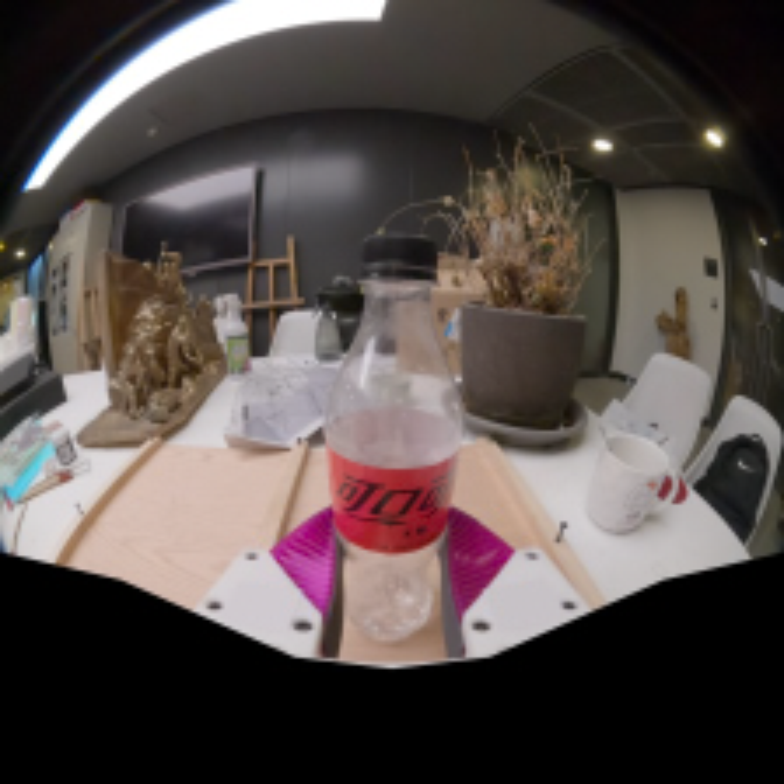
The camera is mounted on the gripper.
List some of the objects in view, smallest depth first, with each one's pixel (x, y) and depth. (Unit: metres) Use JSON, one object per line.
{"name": "white mug", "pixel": [635, 477], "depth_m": 0.212}
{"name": "wooden tray", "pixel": [173, 519], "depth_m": 0.254}
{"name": "gray plant pot", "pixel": [519, 369], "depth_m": 0.408}
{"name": "clear plastic packaging", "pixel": [281, 404], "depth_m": 0.565}
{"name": "flat screen television", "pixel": [208, 218], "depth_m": 1.828}
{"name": "wooden easel", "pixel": [274, 306], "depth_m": 2.202}

